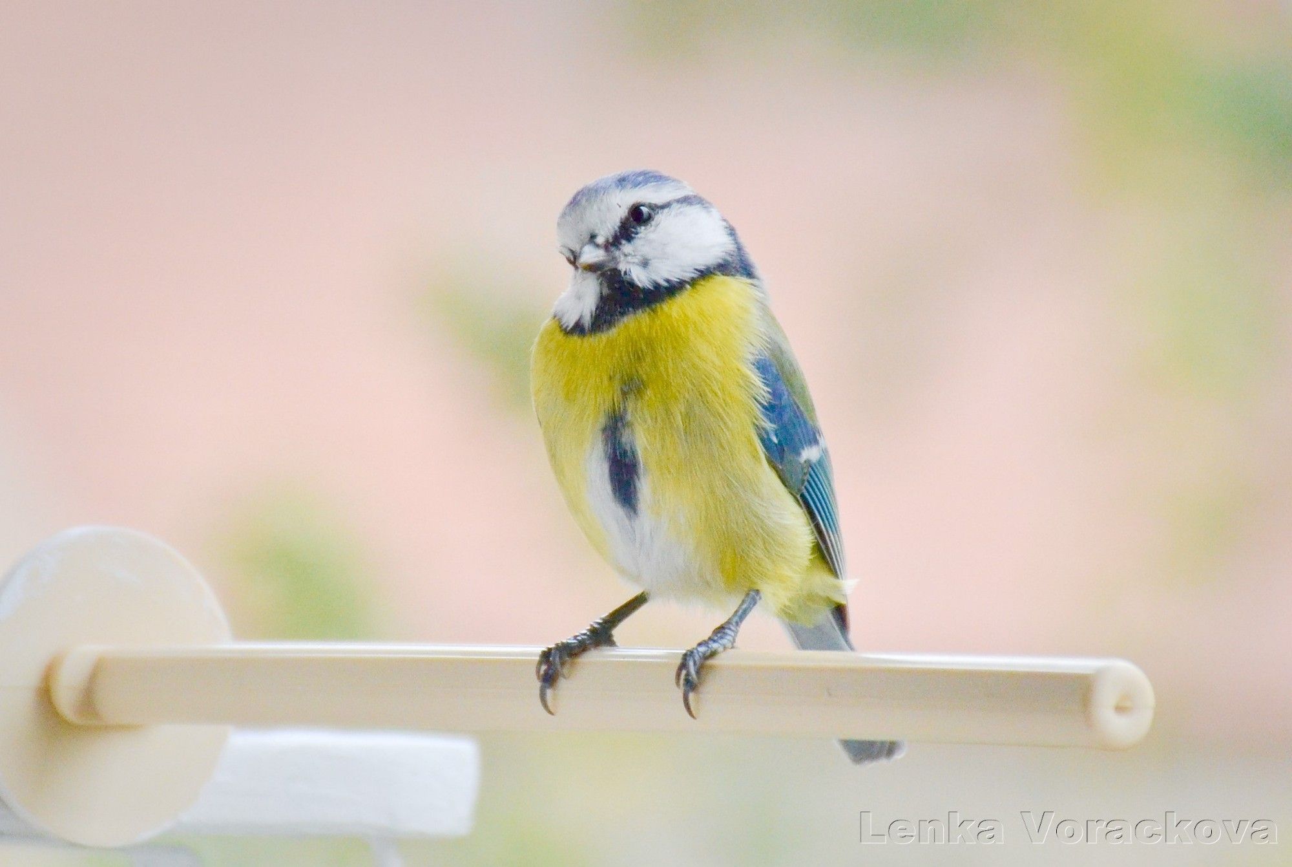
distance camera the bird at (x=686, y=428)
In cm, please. 34.4
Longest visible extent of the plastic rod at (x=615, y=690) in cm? 15.9
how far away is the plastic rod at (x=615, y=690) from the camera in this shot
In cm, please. 31.4
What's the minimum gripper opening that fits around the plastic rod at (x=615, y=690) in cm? 1.1
